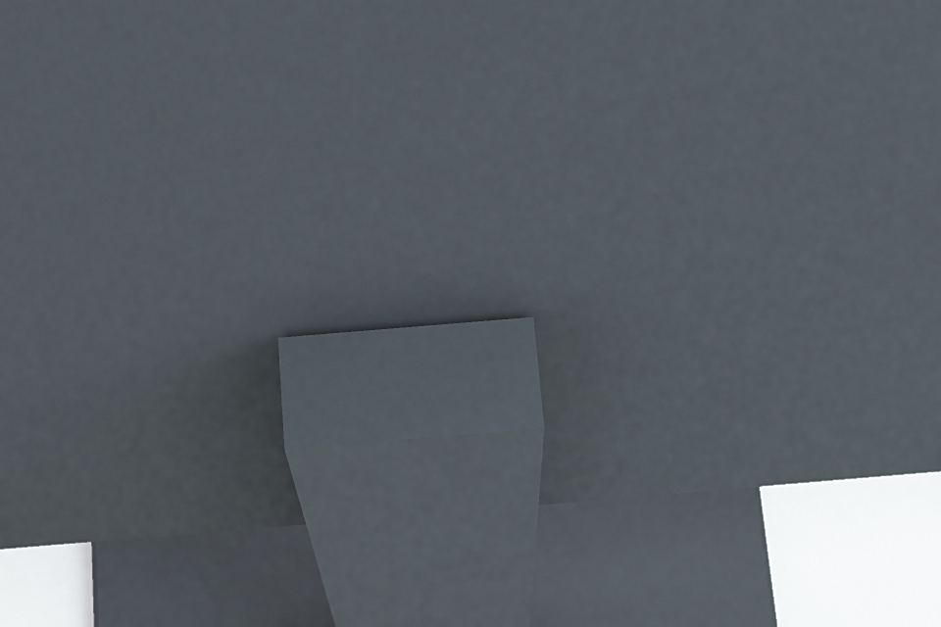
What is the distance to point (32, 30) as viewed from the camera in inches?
14.40

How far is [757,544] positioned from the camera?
765 millimetres

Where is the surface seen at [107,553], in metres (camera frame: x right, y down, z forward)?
(-0.118, 0.078, 0.765)

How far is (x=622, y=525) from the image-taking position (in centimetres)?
76.7

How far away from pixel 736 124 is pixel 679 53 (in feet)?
0.110

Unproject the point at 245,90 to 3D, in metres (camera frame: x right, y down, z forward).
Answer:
(-0.038, -0.037, 0.392)

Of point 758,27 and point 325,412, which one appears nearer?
point 758,27

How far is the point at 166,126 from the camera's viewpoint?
15.86 inches

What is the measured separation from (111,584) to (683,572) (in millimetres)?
186

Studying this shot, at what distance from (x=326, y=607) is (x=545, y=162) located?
0.355 metres

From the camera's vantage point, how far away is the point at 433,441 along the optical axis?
0.499 metres

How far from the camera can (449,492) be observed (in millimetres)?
538

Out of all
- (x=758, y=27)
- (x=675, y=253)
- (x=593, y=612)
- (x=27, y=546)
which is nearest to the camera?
(x=758, y=27)

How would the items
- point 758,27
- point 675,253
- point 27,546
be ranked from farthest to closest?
1. point 27,546
2. point 675,253
3. point 758,27

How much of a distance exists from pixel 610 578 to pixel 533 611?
0.089 feet

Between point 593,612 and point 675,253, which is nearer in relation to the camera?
point 675,253

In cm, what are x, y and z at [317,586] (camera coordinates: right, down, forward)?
(-5.0, 8.8, 76.1)

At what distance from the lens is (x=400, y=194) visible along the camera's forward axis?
439mm

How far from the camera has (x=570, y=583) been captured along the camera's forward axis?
29.95 inches

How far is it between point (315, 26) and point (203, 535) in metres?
0.417

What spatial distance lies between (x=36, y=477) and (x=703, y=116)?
243mm

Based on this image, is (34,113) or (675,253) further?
(675,253)

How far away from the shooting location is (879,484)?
0.782 metres
